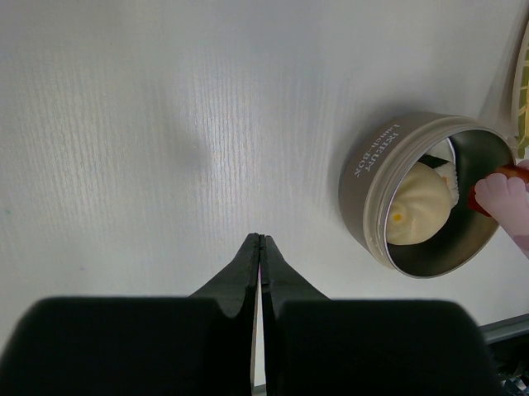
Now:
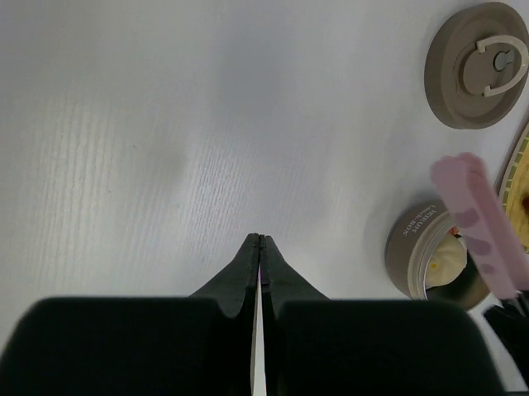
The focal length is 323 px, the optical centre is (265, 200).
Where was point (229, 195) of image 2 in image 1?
[76, 179]
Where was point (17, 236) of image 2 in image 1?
out of view
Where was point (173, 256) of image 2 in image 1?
[34, 276]
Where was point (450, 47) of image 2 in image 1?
out of view
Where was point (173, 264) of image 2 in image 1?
[39, 285]
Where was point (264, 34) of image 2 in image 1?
out of view
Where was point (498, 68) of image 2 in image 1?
out of view
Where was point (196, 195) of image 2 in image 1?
[23, 192]
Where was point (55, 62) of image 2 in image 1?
out of view
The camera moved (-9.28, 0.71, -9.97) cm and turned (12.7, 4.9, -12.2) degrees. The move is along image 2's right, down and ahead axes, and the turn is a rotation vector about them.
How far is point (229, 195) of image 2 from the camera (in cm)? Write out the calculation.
Same point in image 1: (76, 179)
Lens distortion: small
Without the rotation = (76, 179) rotated by (-12.7, -4.9, 12.2) degrees = (39, 206)
Shift in x = 39 - 229 = -190 px
Pixels from centre = 39 - 265 = -226 px
Depth = (focal length * move right - pixels from centre * move ahead) / shift = (323 * (-9.28) - (-226) * (-9.97)) / (-190) = (-2997.44 - 2253.22) / (-190) = -5250.66 / (-190) = 27.6 cm
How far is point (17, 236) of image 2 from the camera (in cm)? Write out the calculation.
Same point in image 1: out of view, so can't triangulate
Estimated depth: about 23.1 cm
